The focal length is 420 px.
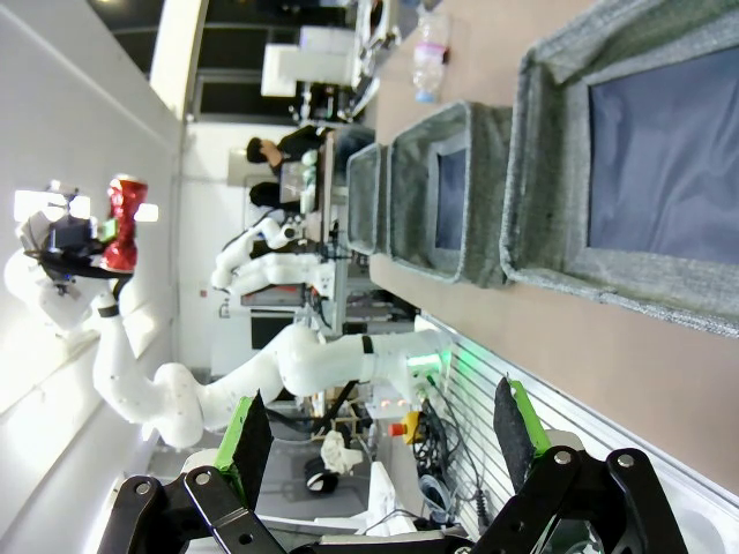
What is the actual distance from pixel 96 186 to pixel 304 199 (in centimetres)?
191.2

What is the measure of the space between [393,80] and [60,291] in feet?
2.866

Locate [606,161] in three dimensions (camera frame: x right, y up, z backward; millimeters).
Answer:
(216, 114, -328)

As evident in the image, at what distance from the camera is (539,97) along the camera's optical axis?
35.8 centimetres

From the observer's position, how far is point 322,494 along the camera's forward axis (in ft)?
12.260

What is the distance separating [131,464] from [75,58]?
3491mm

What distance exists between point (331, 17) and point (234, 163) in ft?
8.214

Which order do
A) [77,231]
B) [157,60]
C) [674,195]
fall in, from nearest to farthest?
[674,195] → [77,231] → [157,60]

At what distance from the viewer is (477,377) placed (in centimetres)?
84.2

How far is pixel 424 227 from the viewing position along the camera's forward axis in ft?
2.405

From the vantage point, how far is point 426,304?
77.3 centimetres

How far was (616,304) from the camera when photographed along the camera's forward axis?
0.231m

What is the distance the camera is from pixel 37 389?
189.0cm

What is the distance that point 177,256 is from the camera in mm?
5602

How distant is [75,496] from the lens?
207.4 centimetres

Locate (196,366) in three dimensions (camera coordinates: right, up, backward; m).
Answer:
(-2.470, -1.146, -5.692)

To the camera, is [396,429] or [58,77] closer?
[396,429]

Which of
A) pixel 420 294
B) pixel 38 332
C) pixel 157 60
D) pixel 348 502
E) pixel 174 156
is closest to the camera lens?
pixel 420 294

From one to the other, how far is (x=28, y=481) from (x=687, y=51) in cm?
277.1

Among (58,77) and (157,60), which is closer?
(58,77)

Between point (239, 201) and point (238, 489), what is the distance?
612.6cm

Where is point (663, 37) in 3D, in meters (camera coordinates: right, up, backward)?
(0.225, 0.191, -0.222)

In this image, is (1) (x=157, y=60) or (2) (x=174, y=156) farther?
(2) (x=174, y=156)
